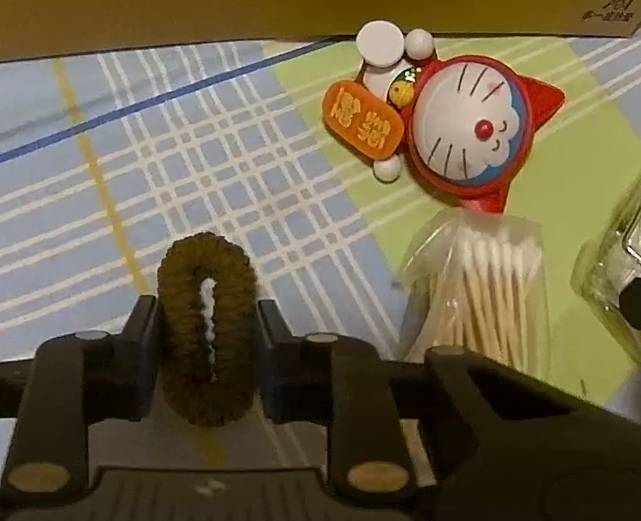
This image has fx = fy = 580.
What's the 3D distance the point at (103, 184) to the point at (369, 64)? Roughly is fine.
About 10 cm.

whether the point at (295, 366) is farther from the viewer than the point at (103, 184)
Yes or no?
No.

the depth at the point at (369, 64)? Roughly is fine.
About 19 cm.

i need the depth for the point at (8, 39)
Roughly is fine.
About 17 cm.

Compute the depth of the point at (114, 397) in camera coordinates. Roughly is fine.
About 10 cm.

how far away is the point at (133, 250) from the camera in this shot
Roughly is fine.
About 17 cm.

